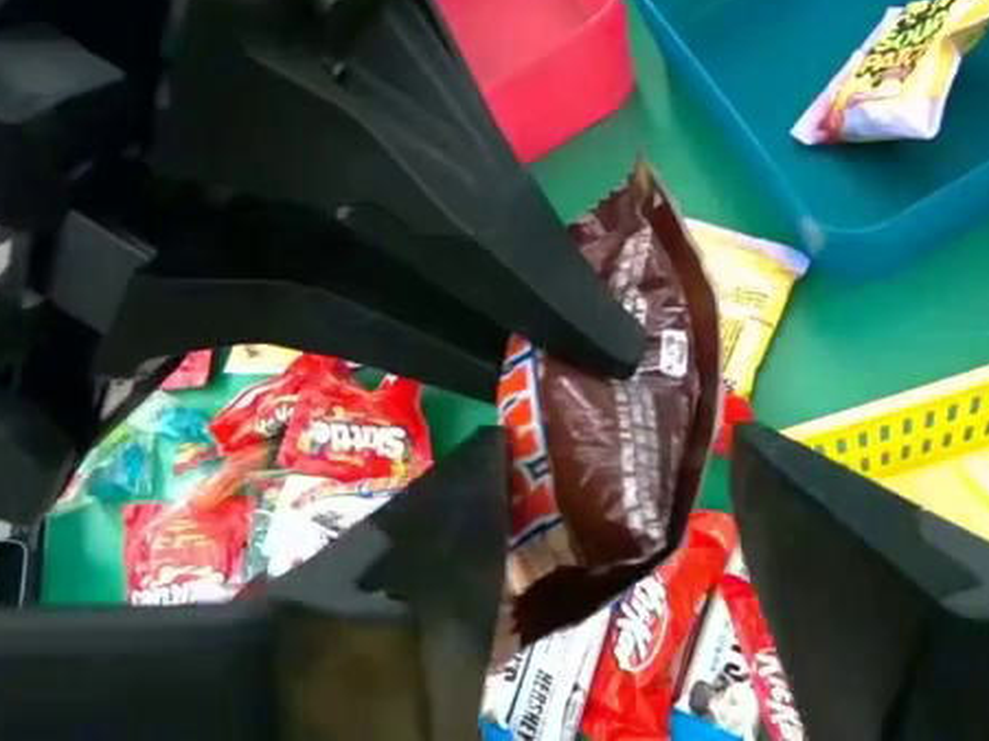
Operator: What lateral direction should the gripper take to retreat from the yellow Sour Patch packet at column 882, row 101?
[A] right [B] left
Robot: B
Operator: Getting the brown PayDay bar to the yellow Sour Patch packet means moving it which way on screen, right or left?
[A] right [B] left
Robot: A
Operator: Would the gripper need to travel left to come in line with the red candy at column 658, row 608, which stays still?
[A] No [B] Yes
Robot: A
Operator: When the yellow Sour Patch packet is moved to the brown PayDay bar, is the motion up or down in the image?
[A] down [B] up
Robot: A
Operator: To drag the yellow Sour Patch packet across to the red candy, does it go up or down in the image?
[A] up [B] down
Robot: B
